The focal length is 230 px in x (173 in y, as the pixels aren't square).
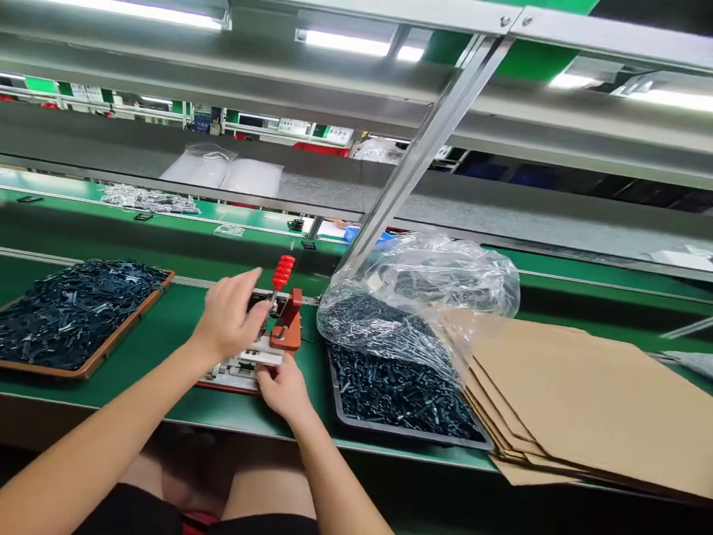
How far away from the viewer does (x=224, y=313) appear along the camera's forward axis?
0.25 meters

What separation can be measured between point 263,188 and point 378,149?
0.64 metres

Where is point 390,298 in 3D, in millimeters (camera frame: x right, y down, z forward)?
(72, 101, 652)

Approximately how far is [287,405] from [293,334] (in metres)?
0.14

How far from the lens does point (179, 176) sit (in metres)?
0.43

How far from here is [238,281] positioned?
0.918 feet

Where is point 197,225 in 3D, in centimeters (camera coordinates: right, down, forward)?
(-74.7, -27.9, 95.5)

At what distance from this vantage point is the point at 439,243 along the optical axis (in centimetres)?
53.5

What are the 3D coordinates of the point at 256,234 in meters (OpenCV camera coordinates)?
(-0.519, -0.245, 1.179)

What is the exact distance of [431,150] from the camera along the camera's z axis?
47.8 cm

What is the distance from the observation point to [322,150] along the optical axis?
0.82 meters

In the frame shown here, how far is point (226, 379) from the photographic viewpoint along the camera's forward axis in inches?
14.85

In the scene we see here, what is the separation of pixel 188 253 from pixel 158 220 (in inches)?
10.90

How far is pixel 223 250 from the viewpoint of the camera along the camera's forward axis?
111.7 centimetres

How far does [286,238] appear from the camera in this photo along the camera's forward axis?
1.41 meters

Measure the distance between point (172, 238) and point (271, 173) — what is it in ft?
2.37
